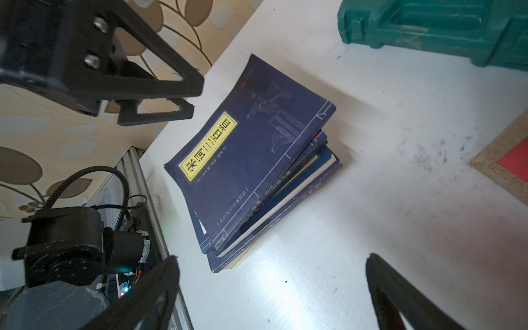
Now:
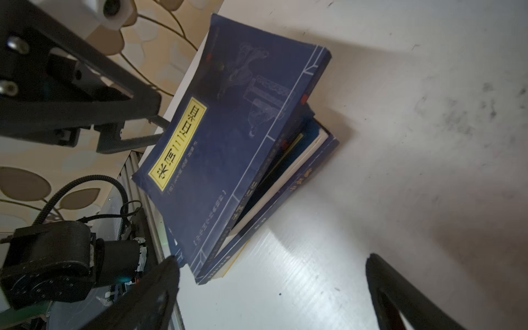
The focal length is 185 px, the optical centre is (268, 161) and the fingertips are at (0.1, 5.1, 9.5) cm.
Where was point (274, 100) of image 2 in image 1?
[292, 130]
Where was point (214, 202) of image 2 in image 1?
[237, 195]
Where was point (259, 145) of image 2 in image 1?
[278, 160]
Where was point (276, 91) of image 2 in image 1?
[295, 124]
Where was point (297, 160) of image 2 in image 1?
[312, 175]
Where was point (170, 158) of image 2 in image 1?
[199, 156]
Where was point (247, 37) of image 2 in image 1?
[277, 79]
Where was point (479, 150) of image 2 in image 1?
[435, 183]
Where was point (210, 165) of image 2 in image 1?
[236, 167]
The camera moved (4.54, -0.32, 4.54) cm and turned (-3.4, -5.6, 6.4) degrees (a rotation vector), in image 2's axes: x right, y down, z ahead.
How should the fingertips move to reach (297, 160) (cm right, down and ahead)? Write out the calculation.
In image 1: (312, 175)
Lens distortion: small
Corrected for the turn = (312, 175) rotated by (3.4, 5.6, -6.4) degrees = (332, 158)
Disparity in x = 332 - 297 = 35 px
Pixels from centre = 332 - 268 = 64 px
Depth = (focal length * move right - pixels from centre * move ahead) / disparity = (185 * 4.54 - 64 * 4.54) / 35 = (839.9 - 290.56) / 35 = 549.34 / 35 = 15.7 cm
Right of the camera = (x - centre x) * depth / focal length = (297 - 268) * 15.7 / 185 = 2.5 cm
Down from the camera = (y - centre y) * depth / focal length = (160 - 161) * 15.7 / 185 = -0.1 cm
Offset = (right, down, depth) - fingertips = (2.5, -0.1, 15.7) - (0.1, 5.1, 9.5) = (2.4, -5.2, 6.2) cm
Between the fingers? no
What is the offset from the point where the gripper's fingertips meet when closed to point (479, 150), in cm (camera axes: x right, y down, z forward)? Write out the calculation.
In image 1: (435, 183)
Lens distortion: small
Corrected for the turn = (435, 183) rotated by (3.4, 5.6, -6.4) degrees = (472, 152)
Disparity in x = 472 - 479 = -7 px, too small to triangulate
Estimated depth ≈ 12.3 cm
Right of the camera = (x - centre x) * depth / focal length = (479 - 268) * 12.3 / 185 = 14.0 cm
Down from the camera = (y - centre y) * depth / focal length = (150 - 161) * 12.3 / 185 = -0.7 cm
Offset = (right, down, depth) - fingertips = (14.0, -0.7, 12.3) - (0.1, 5.1, 9.5) = (13.9, -5.8, 2.8) cm
Between the fingers? no
